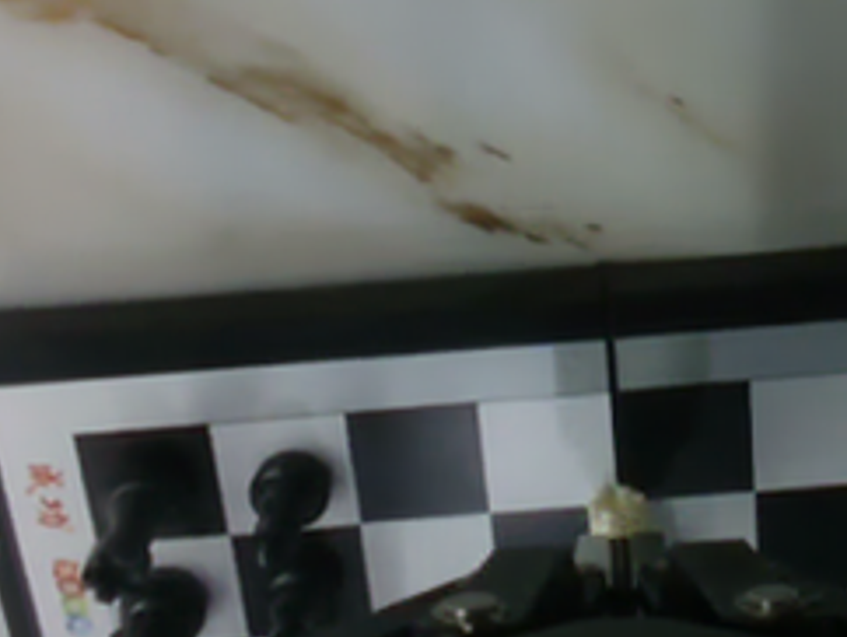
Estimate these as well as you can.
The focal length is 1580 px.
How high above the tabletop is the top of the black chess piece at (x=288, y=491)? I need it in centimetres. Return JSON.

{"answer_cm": 2.4}

